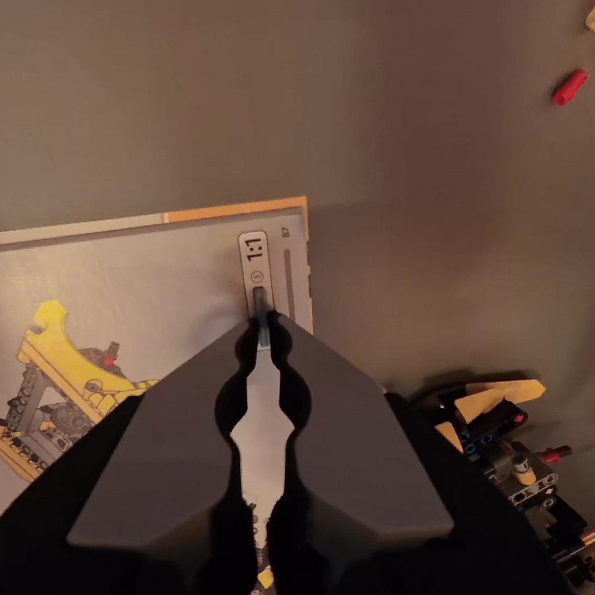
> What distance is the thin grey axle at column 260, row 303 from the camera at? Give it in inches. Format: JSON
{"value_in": 5.9}
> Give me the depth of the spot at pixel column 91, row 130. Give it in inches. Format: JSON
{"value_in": 4.9}
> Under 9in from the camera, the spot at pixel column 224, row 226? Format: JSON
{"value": true}
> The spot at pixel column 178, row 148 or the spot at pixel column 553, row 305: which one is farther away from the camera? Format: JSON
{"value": "spot at pixel column 553, row 305"}
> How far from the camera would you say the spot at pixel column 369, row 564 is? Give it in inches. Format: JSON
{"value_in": 2.2}
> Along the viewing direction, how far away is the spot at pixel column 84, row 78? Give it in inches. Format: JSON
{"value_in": 4.8}
